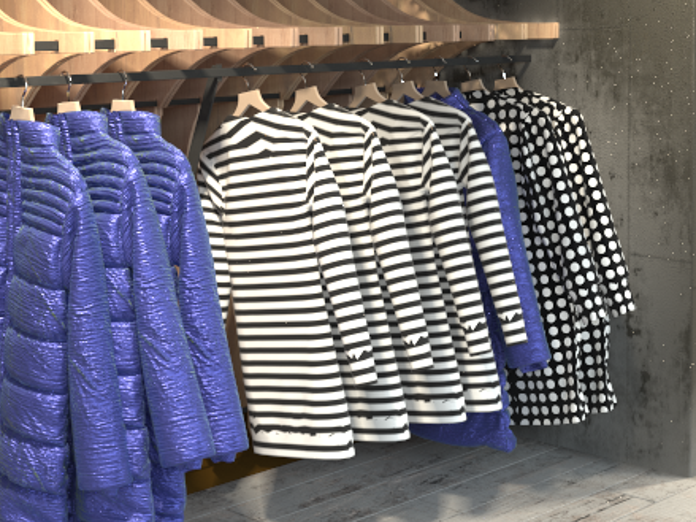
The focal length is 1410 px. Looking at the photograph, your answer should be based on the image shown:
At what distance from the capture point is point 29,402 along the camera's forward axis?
3591mm

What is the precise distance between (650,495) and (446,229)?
119 centimetres

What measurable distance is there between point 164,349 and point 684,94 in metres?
2.12

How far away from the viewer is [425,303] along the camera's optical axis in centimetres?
442

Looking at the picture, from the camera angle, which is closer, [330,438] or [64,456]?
[64,456]

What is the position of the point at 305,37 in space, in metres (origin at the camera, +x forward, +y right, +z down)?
(4.31, -0.13, -0.69)

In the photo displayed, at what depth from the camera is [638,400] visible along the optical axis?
5.00 metres

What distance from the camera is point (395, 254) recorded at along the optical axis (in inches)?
162

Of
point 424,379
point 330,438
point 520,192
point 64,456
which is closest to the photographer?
point 64,456

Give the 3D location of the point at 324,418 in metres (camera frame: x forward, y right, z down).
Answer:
(4.08, -0.07, 0.45)

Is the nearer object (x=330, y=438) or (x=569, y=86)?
(x=330, y=438)

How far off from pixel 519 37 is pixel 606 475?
154cm

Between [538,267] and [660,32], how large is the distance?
0.89 metres

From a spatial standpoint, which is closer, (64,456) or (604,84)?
(64,456)

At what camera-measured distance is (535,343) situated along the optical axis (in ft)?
15.0

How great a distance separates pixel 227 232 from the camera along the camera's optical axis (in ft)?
14.1

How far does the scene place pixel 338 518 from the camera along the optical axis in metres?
4.54

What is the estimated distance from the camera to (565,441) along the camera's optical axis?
5251 mm

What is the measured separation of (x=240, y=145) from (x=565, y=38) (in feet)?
4.71

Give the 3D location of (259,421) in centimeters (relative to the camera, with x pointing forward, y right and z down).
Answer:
(427, -27, 48)

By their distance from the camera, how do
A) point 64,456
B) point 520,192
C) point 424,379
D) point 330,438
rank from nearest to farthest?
point 64,456 → point 330,438 → point 424,379 → point 520,192

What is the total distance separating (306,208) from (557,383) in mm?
1228

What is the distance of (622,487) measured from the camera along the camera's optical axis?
4.80 meters
